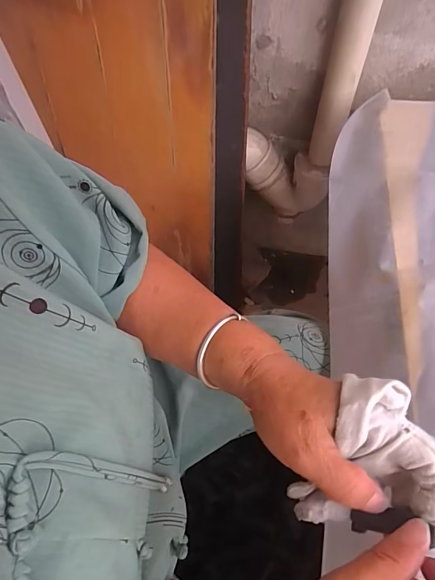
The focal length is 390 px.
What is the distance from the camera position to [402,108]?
21.87 inches

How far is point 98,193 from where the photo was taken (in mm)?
292

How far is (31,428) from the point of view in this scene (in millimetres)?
200

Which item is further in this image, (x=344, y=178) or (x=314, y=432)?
(x=344, y=178)

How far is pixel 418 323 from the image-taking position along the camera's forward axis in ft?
1.164

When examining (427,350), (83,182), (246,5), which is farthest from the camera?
(246,5)

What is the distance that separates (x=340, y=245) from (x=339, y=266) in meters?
0.027

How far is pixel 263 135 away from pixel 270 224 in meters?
0.246

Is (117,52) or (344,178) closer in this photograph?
(344,178)

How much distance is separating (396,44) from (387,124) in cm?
13.0

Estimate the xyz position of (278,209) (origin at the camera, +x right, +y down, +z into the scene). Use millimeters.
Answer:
(125, -151, 790)

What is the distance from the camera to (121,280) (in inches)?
11.50

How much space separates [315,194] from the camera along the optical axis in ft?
2.434

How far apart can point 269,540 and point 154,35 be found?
0.641 meters

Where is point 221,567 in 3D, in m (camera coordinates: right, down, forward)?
(0.005, 0.328, 0.417)

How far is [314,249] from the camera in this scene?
38.26 inches

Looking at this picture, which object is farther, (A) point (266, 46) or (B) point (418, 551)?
(A) point (266, 46)

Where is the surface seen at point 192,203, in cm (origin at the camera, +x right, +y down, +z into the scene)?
(-3.9, -14.0, 69.7)

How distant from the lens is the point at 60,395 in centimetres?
21.1

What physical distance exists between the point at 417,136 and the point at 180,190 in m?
0.365

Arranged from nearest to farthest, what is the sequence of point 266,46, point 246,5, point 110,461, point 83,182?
1. point 110,461
2. point 83,182
3. point 246,5
4. point 266,46

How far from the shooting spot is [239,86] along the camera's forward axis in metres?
0.606

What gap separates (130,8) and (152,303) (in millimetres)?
425
